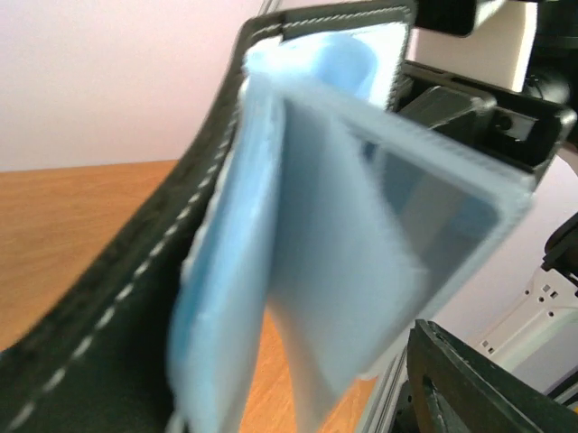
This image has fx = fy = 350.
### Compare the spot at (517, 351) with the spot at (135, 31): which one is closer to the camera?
spot at (517, 351)

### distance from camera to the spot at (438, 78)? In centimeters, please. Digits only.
15.5

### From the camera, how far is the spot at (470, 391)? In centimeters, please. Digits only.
6.6

